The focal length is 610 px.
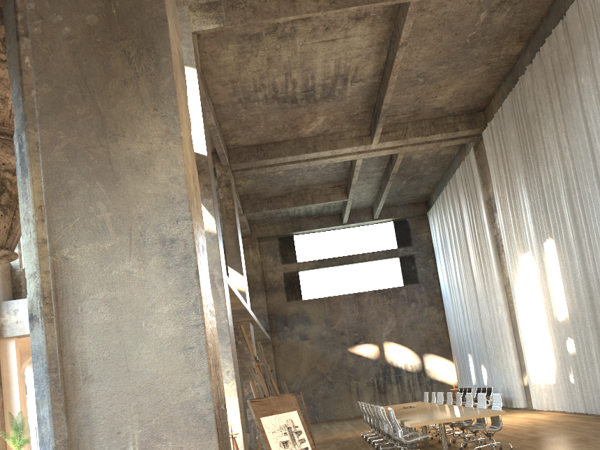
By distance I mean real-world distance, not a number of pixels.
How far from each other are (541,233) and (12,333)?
12.8m

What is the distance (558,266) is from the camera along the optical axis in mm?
15357

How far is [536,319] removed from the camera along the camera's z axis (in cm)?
1695

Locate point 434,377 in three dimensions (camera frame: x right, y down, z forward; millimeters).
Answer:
(6046, 6807, 27106)

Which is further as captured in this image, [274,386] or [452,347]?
[452,347]

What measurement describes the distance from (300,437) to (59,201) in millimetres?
2546

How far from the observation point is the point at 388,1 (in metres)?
12.8

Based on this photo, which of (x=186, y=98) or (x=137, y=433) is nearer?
(x=137, y=433)

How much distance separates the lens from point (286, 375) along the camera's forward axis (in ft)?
89.2

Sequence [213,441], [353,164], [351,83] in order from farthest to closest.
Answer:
[353,164], [351,83], [213,441]

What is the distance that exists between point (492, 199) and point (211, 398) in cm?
1742

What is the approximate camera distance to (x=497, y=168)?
18780 mm

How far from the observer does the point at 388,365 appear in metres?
27.3

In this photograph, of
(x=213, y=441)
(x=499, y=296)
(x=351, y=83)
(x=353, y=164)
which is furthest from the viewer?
(x=353, y=164)

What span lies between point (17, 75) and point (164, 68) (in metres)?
2.15

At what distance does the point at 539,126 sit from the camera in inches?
619

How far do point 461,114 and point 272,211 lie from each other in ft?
32.2

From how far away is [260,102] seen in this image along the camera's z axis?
56.5ft

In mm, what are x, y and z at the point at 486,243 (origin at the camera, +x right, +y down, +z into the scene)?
(6131, 623, 20517)

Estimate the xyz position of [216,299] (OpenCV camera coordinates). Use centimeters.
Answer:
(-155, 138, 1129)

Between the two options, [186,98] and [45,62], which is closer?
[45,62]

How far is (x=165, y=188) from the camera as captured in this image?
15.2 ft

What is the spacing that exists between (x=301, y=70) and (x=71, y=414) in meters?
12.9
